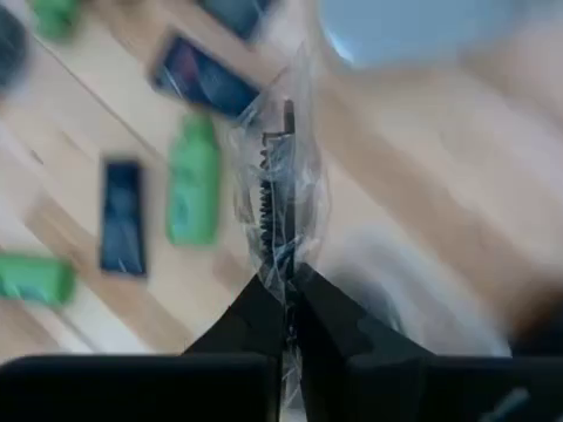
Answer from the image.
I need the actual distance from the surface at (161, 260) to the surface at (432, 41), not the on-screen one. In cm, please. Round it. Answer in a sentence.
From the surface at (161, 260) to the surface at (432, 41) it is 26cm.
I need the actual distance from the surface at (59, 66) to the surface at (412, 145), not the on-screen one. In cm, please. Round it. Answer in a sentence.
From the surface at (59, 66) to the surface at (412, 145) it is 29cm.
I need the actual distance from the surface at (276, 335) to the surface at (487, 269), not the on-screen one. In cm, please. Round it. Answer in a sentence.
From the surface at (276, 335) to the surface at (487, 269) it is 27cm.
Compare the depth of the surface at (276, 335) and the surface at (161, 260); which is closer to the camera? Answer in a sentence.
Between the surface at (276, 335) and the surface at (161, 260), the one closer to the camera is the surface at (276, 335).
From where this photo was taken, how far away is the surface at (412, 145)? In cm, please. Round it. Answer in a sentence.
The camera is separated from the surface at (412, 145) by 29cm.
